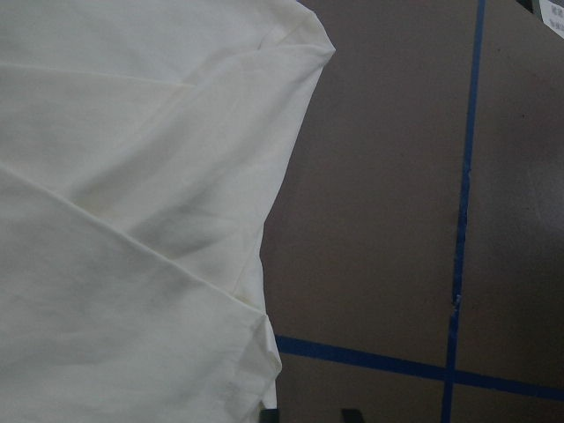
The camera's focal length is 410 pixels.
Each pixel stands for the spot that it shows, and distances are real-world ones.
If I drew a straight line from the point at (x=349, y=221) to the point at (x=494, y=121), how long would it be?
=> Roughly 20.9 centimetres
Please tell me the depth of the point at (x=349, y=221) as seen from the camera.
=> Roughly 30.1 centimetres
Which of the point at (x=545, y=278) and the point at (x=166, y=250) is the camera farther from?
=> The point at (x=545, y=278)
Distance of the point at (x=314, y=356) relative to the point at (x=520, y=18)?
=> Roughly 43.1 centimetres
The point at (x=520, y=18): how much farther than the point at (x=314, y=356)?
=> Roughly 17.9 centimetres
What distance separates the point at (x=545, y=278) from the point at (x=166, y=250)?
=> Roughly 36.1 centimetres
